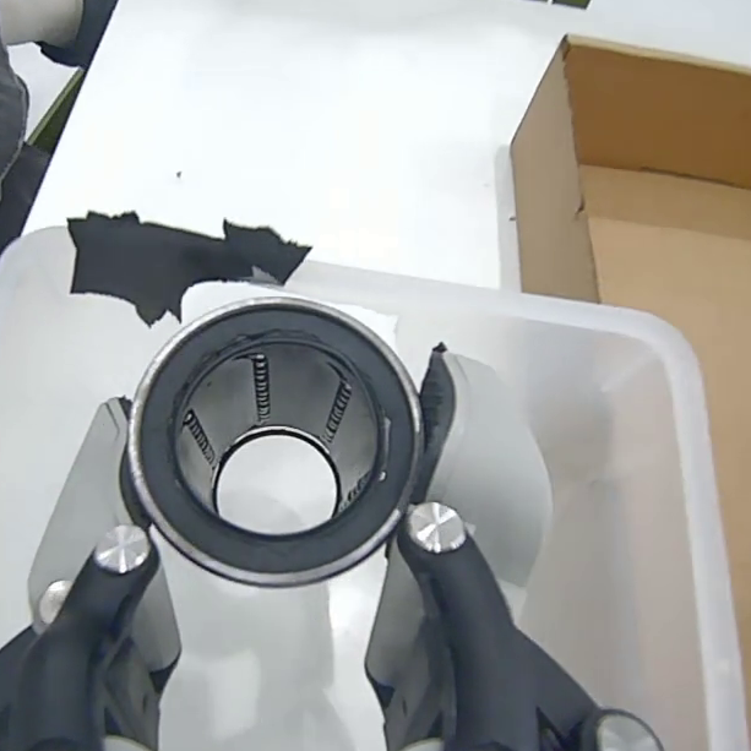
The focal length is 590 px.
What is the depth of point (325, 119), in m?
0.332
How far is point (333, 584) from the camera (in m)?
0.226
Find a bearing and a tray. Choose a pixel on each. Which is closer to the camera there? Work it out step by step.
Bearing: pixel (167, 466), depth ≈ 10.5 cm
Tray: pixel (685, 511), depth ≈ 14.4 cm
Comparison: 10.5 < 14.4
Closer to the camera: bearing
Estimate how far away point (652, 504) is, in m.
0.158
